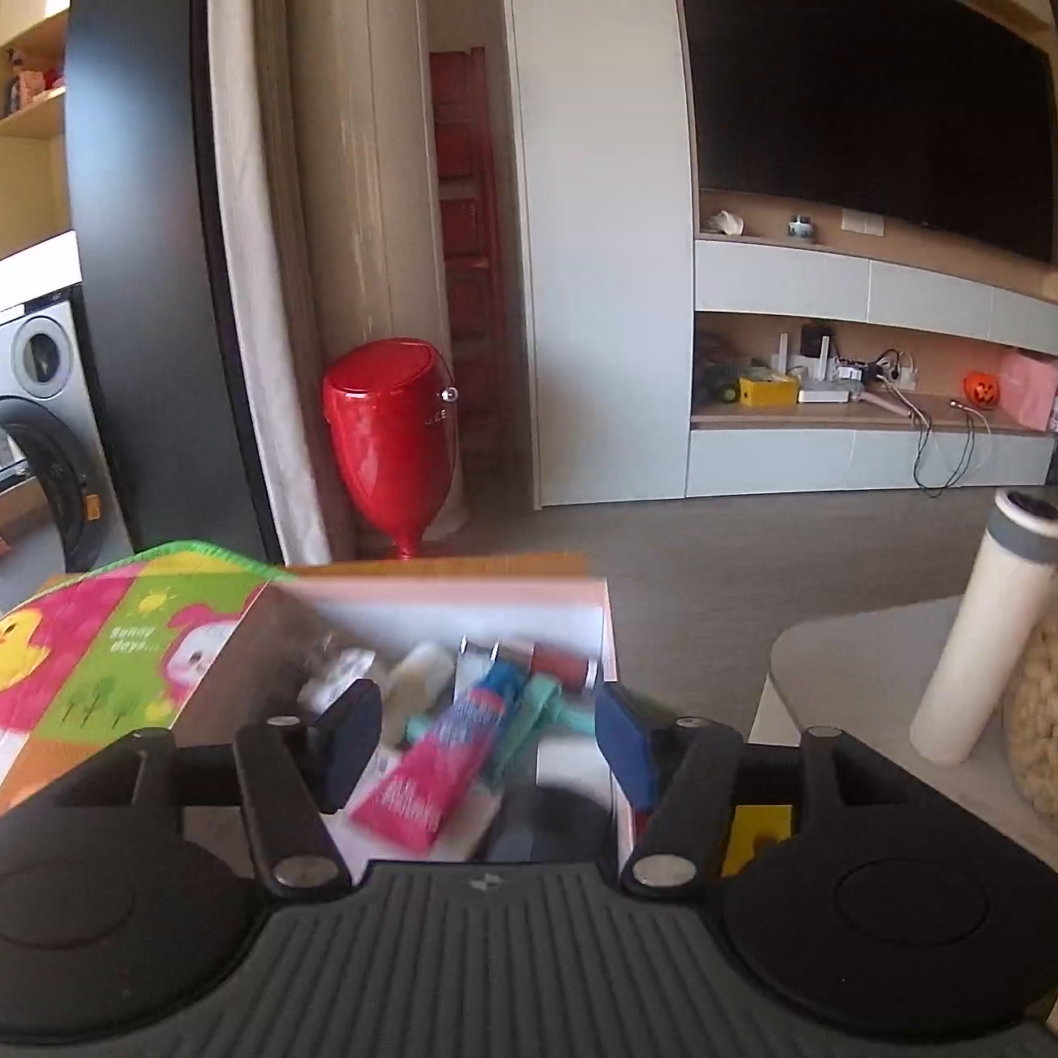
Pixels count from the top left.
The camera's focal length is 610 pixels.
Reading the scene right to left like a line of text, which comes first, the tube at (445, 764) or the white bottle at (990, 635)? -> the white bottle
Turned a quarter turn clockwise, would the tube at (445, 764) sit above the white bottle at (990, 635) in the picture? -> yes
